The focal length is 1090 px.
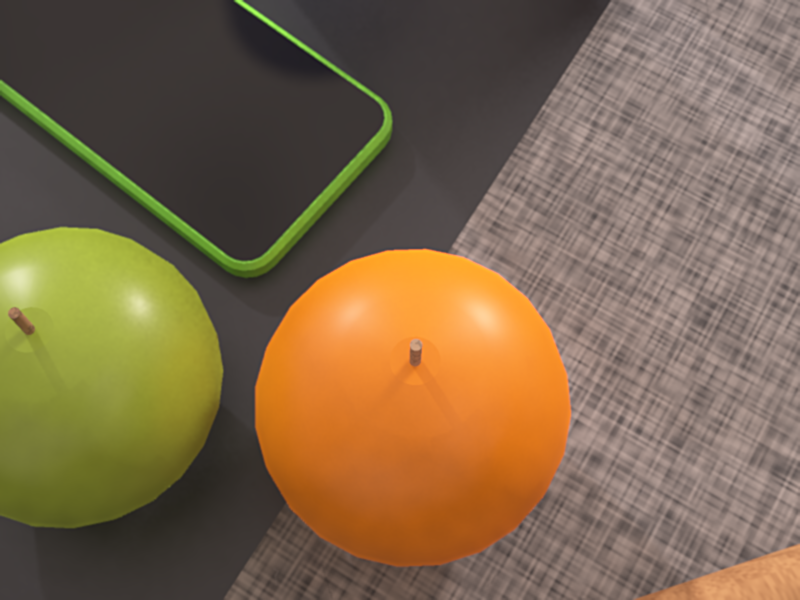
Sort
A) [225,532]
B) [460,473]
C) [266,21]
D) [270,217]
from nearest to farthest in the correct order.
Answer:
[460,473] < [225,532] < [270,217] < [266,21]

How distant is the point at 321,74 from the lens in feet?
1.068

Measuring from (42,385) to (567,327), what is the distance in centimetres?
14.3

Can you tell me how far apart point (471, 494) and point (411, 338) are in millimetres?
35

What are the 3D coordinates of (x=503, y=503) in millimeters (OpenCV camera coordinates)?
(22, 44, 235)

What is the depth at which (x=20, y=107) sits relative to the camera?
1.067 ft

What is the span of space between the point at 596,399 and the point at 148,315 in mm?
124

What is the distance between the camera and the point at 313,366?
0.767 feet

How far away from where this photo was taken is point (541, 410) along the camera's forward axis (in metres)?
0.237

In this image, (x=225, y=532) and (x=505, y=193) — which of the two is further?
(x=505, y=193)

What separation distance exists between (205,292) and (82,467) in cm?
8.4

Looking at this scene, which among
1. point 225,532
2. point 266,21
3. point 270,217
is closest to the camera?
point 225,532

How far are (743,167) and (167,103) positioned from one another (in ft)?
0.562

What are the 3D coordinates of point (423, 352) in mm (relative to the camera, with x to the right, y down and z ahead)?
(5, 11, 229)

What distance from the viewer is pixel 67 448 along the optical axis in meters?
0.233

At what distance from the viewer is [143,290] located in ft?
0.807

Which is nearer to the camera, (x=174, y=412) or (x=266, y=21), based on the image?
(x=174, y=412)

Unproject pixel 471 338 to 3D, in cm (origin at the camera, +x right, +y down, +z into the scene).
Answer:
(1.5, 0.8, 23.2)

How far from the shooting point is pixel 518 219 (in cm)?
31.7

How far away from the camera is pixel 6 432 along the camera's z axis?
9.10 inches

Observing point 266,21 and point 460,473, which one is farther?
point 266,21

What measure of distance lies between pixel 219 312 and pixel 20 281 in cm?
7.5

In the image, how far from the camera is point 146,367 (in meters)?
0.239
